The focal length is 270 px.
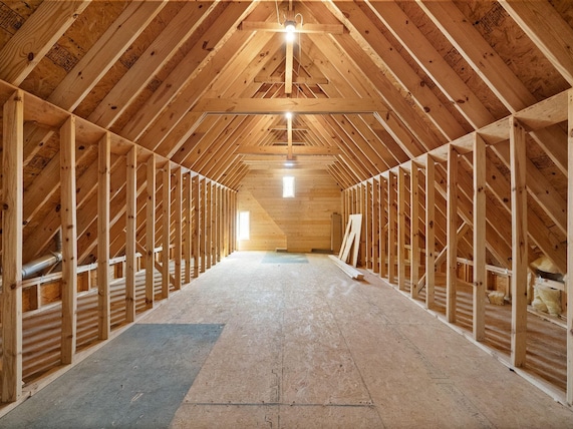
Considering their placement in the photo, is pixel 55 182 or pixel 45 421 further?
pixel 55 182

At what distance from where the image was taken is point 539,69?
7.00ft

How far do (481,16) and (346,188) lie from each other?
693cm

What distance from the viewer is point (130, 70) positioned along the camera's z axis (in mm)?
2748

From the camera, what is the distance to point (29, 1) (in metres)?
1.83

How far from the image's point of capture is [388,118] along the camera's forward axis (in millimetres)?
3984

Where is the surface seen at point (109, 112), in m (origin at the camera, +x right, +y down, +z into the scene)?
(-1.77, -1.02, 2.74)

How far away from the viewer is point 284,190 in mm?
10845

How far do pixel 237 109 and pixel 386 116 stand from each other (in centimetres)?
223

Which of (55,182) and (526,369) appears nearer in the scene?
(526,369)

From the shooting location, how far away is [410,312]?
12.0ft

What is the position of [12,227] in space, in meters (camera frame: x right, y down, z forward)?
(-1.83, 0.08, 1.83)

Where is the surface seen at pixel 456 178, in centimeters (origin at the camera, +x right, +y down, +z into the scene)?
(203, -43, 322)

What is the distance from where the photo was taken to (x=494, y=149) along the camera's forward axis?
9.11ft

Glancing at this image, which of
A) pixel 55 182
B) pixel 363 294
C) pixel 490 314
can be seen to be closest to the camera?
pixel 55 182

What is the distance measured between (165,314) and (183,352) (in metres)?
1.23

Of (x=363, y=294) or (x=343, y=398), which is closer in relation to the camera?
(x=343, y=398)

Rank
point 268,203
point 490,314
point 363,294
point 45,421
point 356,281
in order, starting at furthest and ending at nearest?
point 268,203
point 356,281
point 363,294
point 490,314
point 45,421

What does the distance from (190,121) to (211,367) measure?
130 inches

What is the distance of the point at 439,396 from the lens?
1.91 metres

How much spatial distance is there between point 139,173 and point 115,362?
2.81 meters

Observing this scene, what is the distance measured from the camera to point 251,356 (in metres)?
2.48

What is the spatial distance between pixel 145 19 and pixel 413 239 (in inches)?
168
